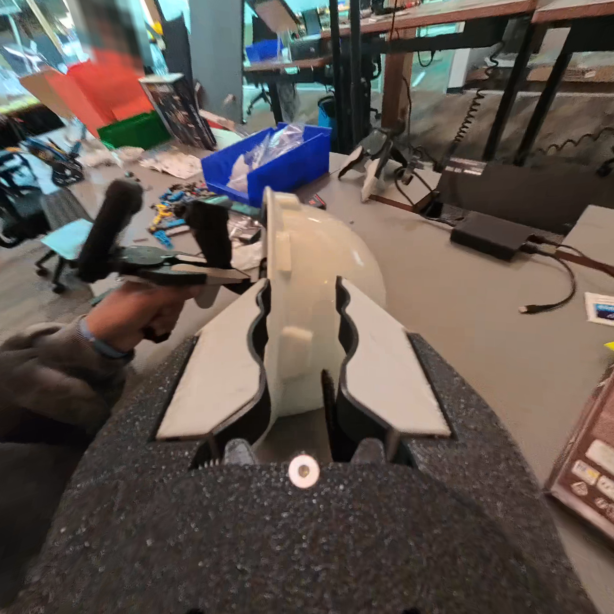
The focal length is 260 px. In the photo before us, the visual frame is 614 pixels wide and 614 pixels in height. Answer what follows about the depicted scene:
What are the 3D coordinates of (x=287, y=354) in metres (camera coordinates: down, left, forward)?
(0.033, 0.014, 0.182)

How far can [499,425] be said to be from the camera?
0.209ft

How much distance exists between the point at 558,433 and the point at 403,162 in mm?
617

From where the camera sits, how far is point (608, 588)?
19.3 cm

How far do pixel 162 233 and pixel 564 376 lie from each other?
2.537ft

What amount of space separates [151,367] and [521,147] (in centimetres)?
219.5

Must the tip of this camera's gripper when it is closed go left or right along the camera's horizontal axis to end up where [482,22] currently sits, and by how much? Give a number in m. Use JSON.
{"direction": "right", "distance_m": 0.809}

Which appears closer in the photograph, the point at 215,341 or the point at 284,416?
the point at 215,341

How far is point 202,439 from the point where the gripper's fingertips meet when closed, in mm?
105

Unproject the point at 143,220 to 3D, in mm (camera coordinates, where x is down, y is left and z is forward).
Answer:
(-239, 453, 714)

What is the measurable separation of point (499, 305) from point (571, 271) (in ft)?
0.40

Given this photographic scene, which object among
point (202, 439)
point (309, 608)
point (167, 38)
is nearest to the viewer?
point (309, 608)

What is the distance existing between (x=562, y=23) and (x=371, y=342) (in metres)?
1.99

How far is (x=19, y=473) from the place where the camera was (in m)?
0.24

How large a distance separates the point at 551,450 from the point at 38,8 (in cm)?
744.7

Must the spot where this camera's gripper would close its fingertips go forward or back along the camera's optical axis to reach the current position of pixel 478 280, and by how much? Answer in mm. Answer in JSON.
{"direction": "forward", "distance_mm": 246}

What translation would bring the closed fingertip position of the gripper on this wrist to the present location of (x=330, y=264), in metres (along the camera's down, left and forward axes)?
(-0.016, -0.018, 0.039)

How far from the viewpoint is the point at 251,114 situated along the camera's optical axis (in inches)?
158.69

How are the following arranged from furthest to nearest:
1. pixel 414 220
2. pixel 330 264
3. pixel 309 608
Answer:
pixel 414 220 → pixel 330 264 → pixel 309 608

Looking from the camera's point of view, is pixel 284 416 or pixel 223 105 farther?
pixel 223 105

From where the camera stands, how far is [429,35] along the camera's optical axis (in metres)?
1.37

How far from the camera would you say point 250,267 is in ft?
1.63

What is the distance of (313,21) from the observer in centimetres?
332.8

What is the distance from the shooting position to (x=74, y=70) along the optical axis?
1104 millimetres

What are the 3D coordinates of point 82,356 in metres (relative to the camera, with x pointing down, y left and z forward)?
(0.054, 0.244, 0.281)

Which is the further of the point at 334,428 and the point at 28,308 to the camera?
the point at 28,308

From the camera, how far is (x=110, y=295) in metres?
0.30
